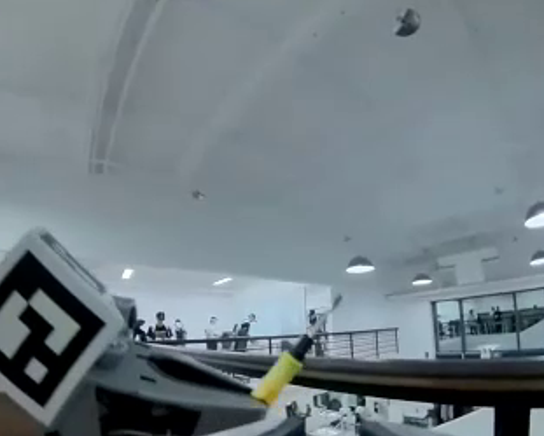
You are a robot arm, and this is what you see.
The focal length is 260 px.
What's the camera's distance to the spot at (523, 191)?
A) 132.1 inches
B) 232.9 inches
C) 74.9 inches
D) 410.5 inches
A)
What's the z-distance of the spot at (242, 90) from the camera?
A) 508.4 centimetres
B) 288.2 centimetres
B)
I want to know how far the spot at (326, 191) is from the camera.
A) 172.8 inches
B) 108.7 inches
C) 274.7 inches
A)
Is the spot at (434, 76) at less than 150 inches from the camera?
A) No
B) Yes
B)
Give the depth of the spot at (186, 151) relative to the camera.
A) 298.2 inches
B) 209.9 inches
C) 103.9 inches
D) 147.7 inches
D)
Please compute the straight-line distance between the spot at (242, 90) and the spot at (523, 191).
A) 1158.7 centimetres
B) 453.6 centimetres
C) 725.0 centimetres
B)
